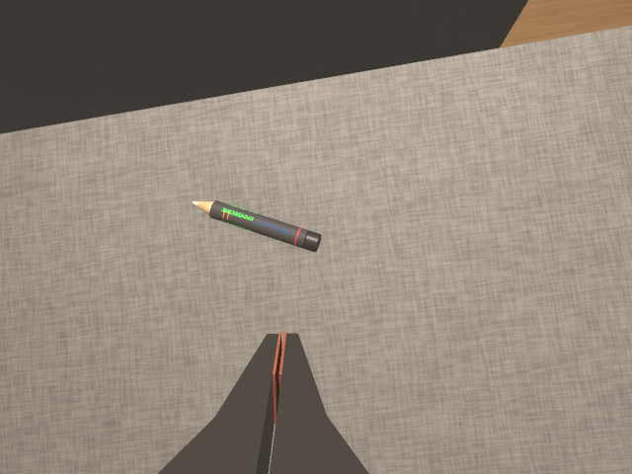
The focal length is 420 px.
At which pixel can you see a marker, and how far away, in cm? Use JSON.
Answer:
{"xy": [261, 224], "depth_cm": 40.9}

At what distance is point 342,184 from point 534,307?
0.705 feet

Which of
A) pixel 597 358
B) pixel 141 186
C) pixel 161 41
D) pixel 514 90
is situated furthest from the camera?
pixel 161 41

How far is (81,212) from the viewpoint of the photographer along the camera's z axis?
44.8cm

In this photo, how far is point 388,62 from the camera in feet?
3.090

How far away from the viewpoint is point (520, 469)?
381 millimetres

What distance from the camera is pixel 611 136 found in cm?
40.4

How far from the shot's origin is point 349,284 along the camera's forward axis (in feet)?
1.354

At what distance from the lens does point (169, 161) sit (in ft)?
1.458

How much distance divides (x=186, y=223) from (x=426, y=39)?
2.249ft

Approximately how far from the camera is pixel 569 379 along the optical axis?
0.385 meters

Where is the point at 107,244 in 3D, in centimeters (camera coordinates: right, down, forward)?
(-21.7, 0.8, 44.1)

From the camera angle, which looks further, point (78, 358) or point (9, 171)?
point (9, 171)

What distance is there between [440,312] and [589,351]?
0.135 meters

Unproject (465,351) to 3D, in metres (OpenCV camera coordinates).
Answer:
(0.140, 0.106, 0.396)

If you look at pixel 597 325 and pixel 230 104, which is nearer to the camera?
pixel 597 325

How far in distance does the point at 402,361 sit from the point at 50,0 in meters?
0.706

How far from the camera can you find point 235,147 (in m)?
0.439
